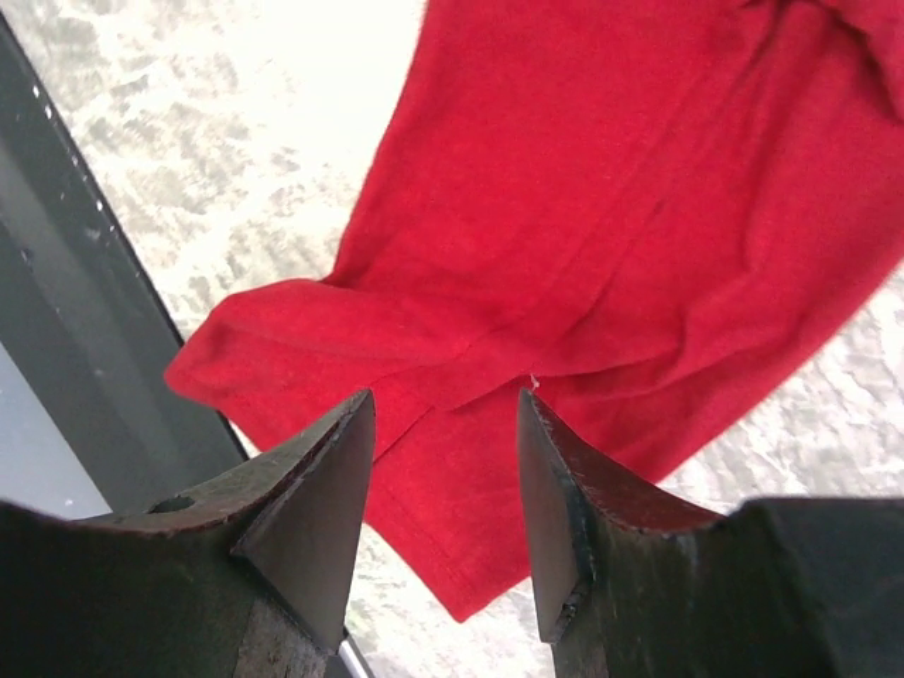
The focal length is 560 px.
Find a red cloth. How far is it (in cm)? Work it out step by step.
Pixel: (632, 204)
Edges: (406, 88), (773, 387)
Span in pixels = sqrt((773 - 406)**2 + (387 - 88)**2) = 473 px
Actual span ~ 21.7 cm
Depth = focal length * actual span / span in pixels = 560 * 21.7 / 473 = 25.7 cm
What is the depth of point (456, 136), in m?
0.255
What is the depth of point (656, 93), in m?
0.233
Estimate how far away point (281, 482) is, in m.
0.086
